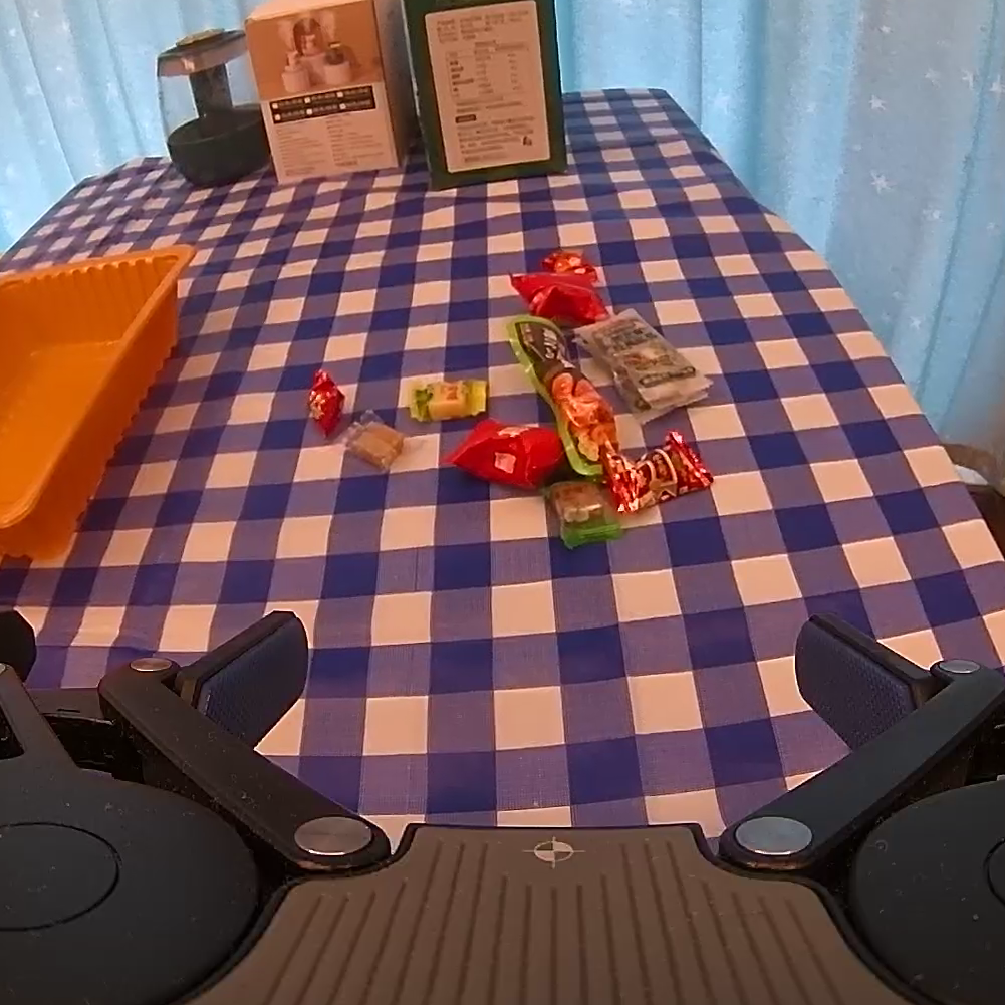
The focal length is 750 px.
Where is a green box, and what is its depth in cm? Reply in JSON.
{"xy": [479, 14], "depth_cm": 55.5}
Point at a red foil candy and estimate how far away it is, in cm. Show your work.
Location: (562, 299)
Edges: (523, 299), (601, 299)
Size in the image = 601 - 523 = 78 px
True size: about 5.1 cm
Depth = focal length * true size / size in the image = 750 * 5.1 / 78 = 49.0 cm
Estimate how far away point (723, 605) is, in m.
0.327
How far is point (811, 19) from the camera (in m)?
0.781
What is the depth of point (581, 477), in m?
0.377
